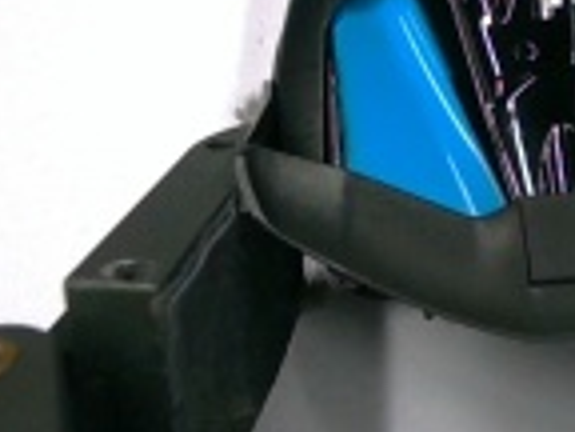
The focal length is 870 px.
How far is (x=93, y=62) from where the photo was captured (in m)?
0.133

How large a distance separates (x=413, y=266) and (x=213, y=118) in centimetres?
6.2

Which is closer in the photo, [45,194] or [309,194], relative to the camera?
[309,194]

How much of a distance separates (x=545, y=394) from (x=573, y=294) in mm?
40

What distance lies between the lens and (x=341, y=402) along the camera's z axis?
0.104 m

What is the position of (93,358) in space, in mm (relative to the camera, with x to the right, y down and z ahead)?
(-13, 10, 69)

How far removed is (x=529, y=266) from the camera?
6.4 cm

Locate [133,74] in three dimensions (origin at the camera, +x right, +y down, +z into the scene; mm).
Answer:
(-21, -20, 130)

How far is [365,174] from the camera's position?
0.074 meters

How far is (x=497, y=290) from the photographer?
2.53 inches

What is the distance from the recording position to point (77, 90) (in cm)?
13.1

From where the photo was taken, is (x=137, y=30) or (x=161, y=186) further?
(x=137, y=30)

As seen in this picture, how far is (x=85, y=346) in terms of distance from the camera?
2.70 inches

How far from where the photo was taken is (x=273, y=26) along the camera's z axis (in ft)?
0.422

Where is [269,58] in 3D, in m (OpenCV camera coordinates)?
(-0.002, -0.023, 0.126)

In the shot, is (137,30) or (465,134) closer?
(465,134)

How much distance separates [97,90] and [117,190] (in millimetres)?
17

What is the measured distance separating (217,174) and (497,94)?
2.6cm

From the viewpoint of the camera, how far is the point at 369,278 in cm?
7.0

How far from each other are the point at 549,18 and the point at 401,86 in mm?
15
